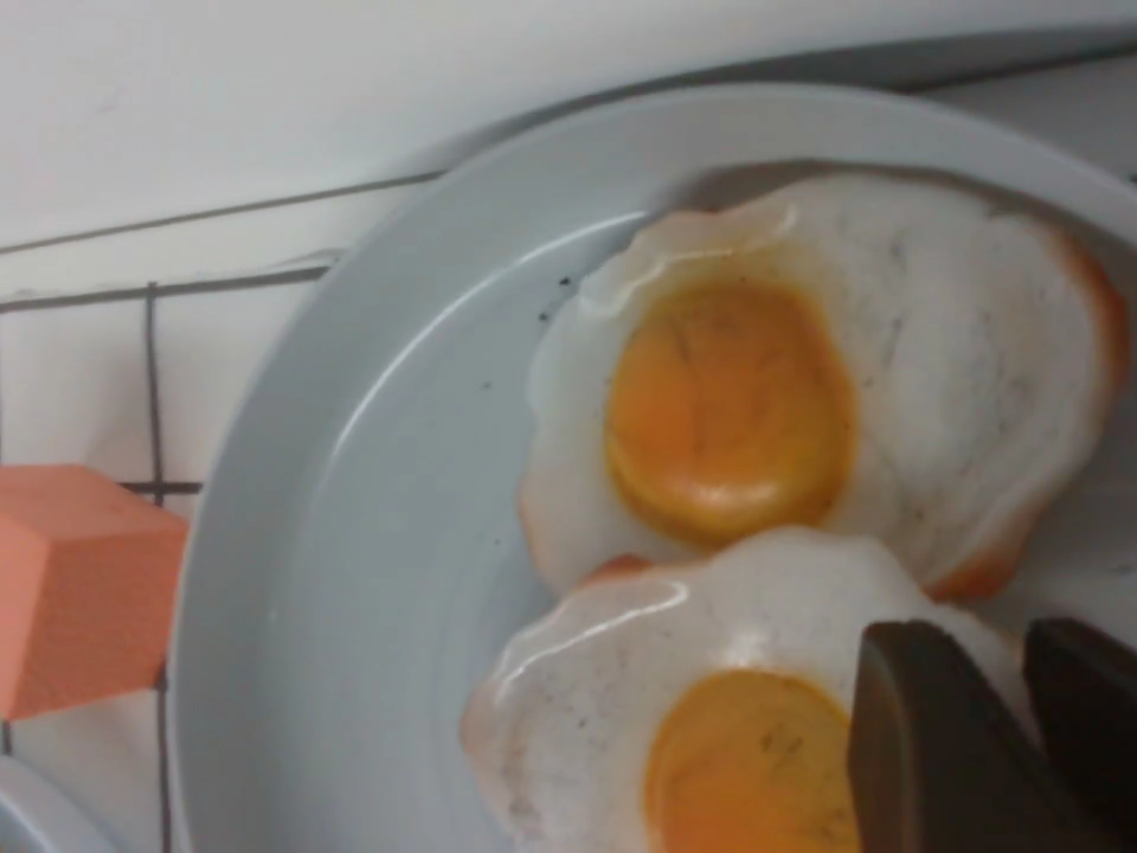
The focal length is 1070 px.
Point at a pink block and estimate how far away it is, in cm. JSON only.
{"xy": [38, 584], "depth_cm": 19.4}
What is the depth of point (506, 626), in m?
0.19
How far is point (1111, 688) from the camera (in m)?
0.09
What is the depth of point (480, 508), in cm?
18.6
